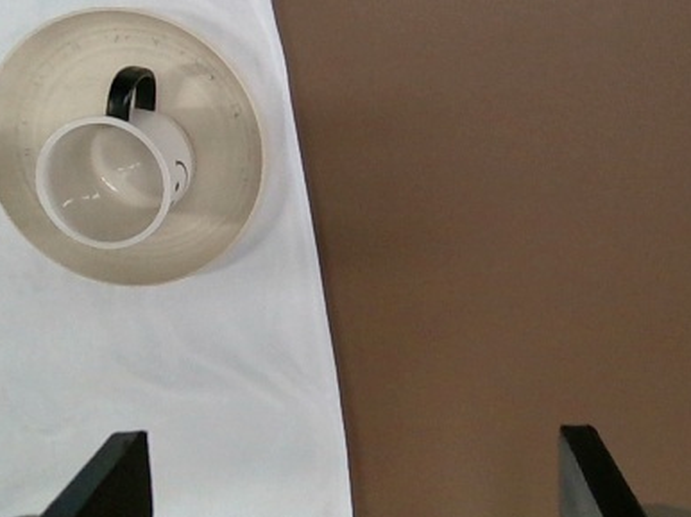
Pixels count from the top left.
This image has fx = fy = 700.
Operator: Say how the jaws should travel, in their own frame, to arrive at the plate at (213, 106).
[A] left: 5.5 inches, down: 3.1 inches, forward: 16.4 inches
[B] right: 5.5 inches, down: 3.1 inches, forward: 16.4 inches
[C] left: 5.5 inches, up: 3.1 inches, forward: 16.4 inches
[D] right: 5.5 inches, up: 3.1 inches, forward: 16.4 inches
Robot: C
